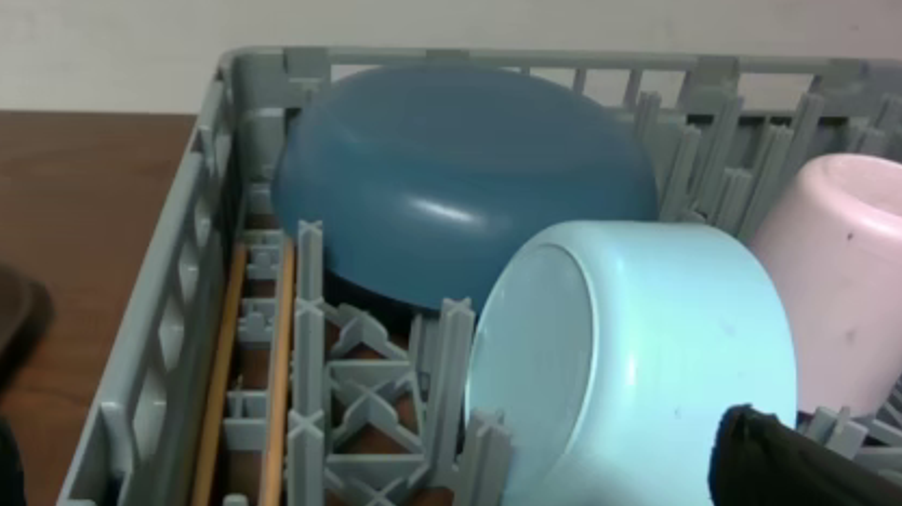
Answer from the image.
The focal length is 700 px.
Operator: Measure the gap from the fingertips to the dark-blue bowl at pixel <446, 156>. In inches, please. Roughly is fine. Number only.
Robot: 9
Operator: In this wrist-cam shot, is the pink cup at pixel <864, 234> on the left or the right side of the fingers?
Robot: right
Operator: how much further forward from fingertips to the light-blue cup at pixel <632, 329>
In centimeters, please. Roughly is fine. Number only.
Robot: 9
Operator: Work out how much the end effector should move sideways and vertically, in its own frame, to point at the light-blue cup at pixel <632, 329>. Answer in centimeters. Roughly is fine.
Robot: 7 to the right and 3 down
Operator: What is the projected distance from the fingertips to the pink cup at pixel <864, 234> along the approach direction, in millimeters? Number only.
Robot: 146
